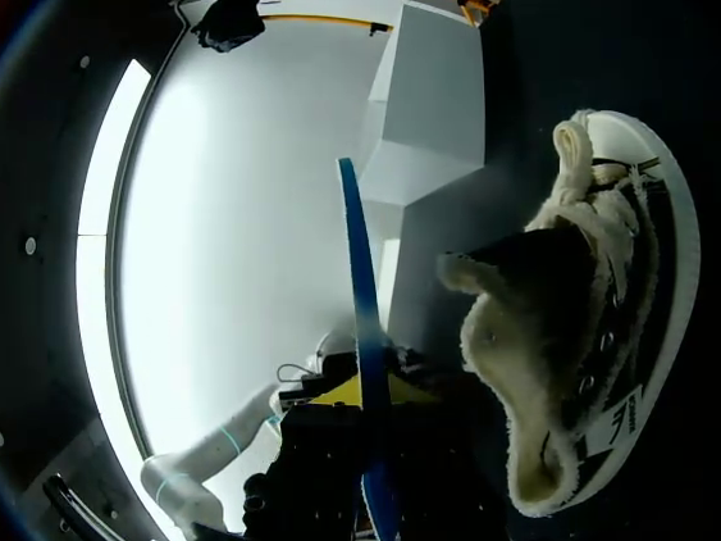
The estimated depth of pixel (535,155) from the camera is 0.2 metres.
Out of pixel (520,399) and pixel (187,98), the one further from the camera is pixel (187,98).
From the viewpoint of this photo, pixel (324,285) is 1.5 metres away.
